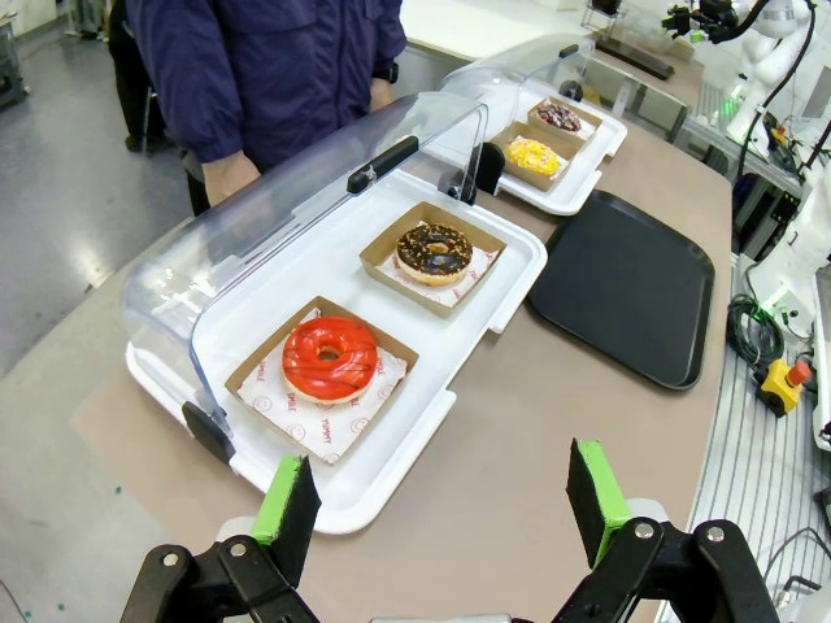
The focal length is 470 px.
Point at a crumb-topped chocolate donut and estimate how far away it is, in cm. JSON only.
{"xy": [434, 253], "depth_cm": 56.3}
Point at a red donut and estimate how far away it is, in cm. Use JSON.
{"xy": [330, 353], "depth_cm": 45.5}
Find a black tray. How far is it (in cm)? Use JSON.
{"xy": [625, 282], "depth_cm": 63.0}
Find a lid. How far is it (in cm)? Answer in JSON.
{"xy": [425, 135], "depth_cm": 46.0}
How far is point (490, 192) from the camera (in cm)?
70.8
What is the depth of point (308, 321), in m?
0.468
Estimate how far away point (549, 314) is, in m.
0.569
